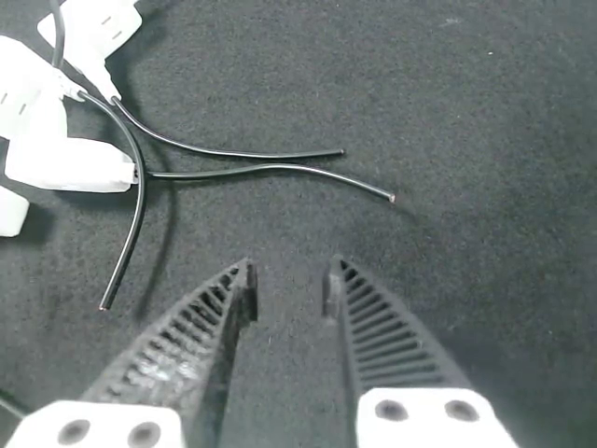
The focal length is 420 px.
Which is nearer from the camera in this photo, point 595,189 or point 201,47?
point 595,189

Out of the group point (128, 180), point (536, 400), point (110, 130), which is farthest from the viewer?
point (110, 130)

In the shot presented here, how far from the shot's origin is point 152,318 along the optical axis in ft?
0.634

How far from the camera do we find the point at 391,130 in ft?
0.667

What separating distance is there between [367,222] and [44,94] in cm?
17.3

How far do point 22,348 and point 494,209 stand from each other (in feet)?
0.735

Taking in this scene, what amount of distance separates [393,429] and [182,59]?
0.224 m

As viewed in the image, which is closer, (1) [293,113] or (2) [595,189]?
(2) [595,189]

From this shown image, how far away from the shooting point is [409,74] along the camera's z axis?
0.694ft

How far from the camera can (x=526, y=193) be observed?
0.181 m

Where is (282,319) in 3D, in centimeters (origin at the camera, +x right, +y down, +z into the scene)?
(-0.5, 4.4, 18.2)

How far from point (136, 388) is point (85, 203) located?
16.5 centimetres

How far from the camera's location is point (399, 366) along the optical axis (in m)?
0.091

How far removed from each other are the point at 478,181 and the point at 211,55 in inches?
6.17

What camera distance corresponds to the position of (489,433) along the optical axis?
7.5cm

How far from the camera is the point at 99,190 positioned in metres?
0.210

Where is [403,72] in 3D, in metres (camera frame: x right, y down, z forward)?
(0.055, -0.073, 0.212)

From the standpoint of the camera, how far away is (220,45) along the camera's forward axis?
240 mm

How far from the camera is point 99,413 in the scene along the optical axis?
0.075 meters

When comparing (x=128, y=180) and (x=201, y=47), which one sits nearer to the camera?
(x=128, y=180)

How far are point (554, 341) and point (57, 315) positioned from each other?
0.215m

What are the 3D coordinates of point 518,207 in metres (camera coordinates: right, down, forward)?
(0.095, -0.004, 0.180)

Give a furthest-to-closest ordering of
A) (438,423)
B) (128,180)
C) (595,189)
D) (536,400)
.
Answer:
1. (128,180)
2. (595,189)
3. (536,400)
4. (438,423)
